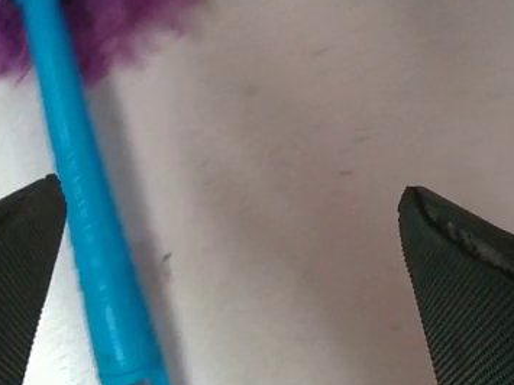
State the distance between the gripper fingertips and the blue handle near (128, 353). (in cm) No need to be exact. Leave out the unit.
9
